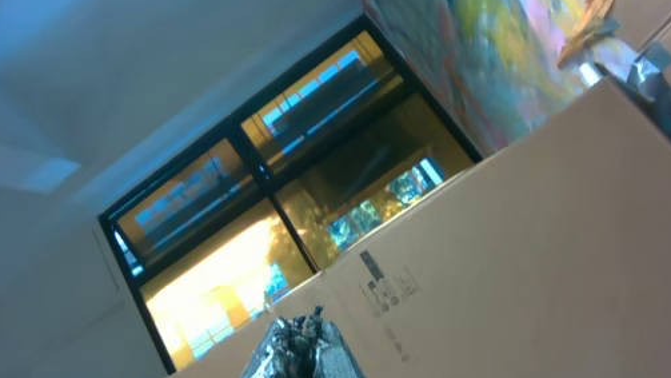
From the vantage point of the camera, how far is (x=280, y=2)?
2.556 m

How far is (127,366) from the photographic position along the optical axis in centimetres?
297.5

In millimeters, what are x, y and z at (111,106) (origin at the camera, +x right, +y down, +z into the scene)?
(-1355, -500, 2528)

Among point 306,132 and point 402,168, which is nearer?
point 402,168

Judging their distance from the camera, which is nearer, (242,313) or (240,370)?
(240,370)

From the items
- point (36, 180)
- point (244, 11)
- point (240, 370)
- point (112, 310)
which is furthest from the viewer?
point (112, 310)

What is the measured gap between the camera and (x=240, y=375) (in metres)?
0.954

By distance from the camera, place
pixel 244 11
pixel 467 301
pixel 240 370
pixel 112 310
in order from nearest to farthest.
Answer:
pixel 467 301, pixel 240 370, pixel 244 11, pixel 112 310

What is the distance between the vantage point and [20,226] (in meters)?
2.979

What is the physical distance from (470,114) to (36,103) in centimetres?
225.7

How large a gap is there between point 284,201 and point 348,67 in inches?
42.07

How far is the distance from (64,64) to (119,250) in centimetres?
163.6

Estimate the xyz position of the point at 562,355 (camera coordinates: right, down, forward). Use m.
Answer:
(0.406, 0.299, 0.799)

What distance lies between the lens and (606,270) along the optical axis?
79.9cm

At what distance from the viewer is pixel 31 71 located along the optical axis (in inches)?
81.00

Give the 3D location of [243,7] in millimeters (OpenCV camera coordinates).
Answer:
(-529, -1042, 2437)

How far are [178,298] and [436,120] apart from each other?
225.5 centimetres

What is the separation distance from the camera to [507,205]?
85.9cm

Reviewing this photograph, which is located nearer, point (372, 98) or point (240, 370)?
point (240, 370)

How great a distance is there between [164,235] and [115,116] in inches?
41.88

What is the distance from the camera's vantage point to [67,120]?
2.445 m

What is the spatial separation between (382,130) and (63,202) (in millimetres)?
2336

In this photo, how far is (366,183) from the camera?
298.1 centimetres
